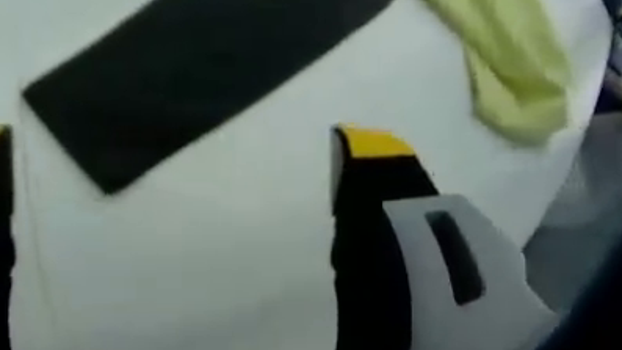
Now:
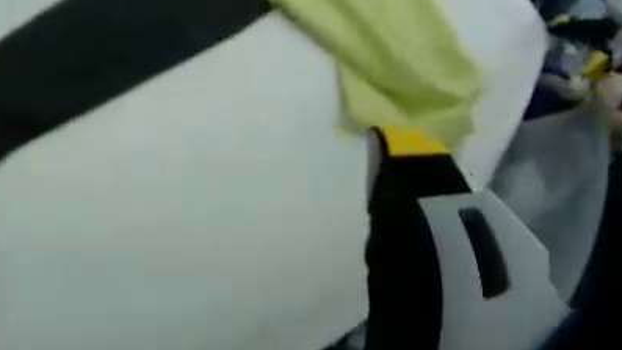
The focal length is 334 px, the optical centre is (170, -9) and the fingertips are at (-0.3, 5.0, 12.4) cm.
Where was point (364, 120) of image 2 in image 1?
[489, 109]
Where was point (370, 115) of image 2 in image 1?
[493, 104]
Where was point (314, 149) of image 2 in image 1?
[453, 140]
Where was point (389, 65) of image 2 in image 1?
[509, 51]
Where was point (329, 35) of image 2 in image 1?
[457, 17]
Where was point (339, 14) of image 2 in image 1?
out of view
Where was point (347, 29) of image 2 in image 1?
[471, 10]
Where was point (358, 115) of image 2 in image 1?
[485, 104]
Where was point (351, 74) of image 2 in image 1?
[478, 60]
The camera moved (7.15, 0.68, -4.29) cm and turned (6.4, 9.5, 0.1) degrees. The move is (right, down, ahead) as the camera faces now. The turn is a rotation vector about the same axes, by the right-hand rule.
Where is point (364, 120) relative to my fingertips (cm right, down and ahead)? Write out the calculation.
Match in image 1: (489, 109)
Lens distortion: too large to triangulate
Depth by eye ~ 24.5 cm
Right of the camera ~ 17.3 cm
Down from the camera ~ 11.5 cm
Offset = (right, down, depth) - fingertips = (17.3, 11.5, 24.5) - (-0.3, 5.0, 12.4) = (17.6, 6.5, 12.1) cm
Between the fingers? no
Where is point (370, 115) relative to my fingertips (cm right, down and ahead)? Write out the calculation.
Match in image 1: (493, 104)
Lens distortion: too large to triangulate
Depth by eye ~ 24.8 cm
Right of the camera ~ 18.2 cm
Down from the camera ~ 11.2 cm
Offset = (right, down, depth) - fingertips = (18.2, 11.2, 24.8) - (-0.3, 5.0, 12.4) = (18.5, 6.2, 12.4) cm
Between the fingers? no
